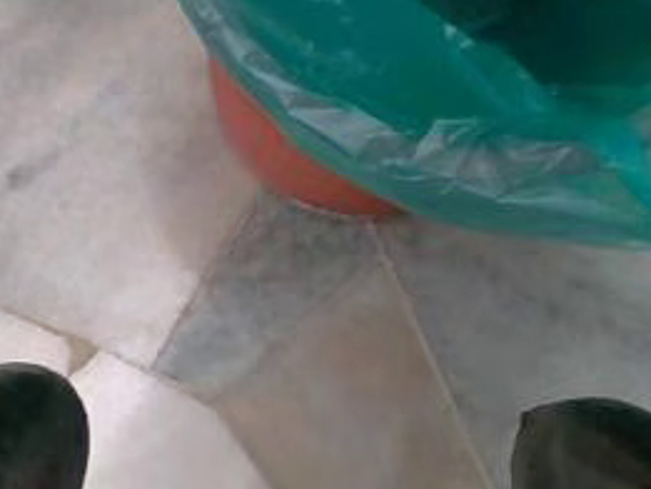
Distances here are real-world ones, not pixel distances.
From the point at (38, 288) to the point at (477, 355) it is 292 millimeters.
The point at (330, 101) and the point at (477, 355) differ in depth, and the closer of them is the point at (330, 101).
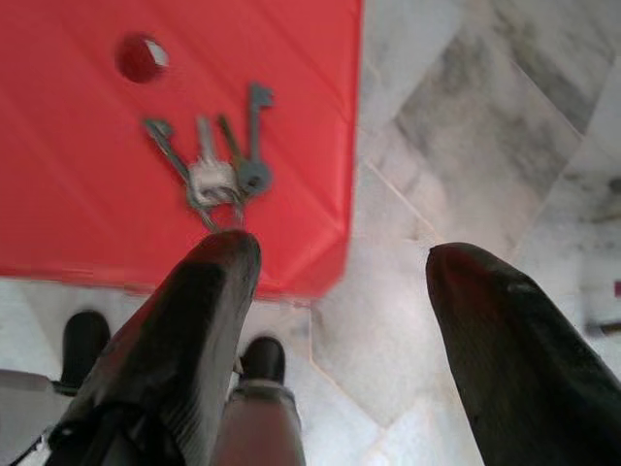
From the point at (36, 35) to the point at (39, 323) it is 534 millimeters.
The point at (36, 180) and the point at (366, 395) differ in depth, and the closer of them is the point at (36, 180).
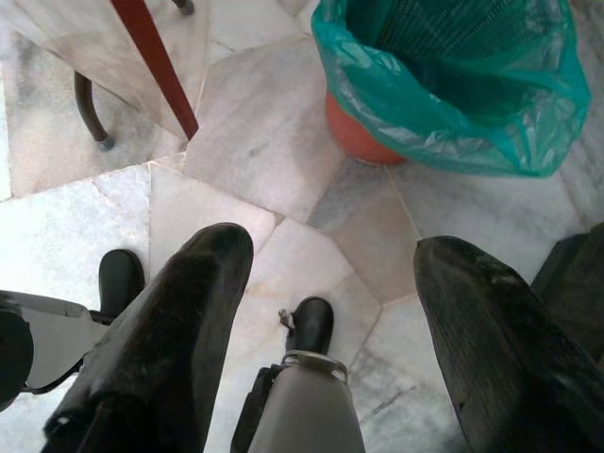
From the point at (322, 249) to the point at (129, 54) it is 463 millimeters.
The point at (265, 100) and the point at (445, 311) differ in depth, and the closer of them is the point at (445, 311).
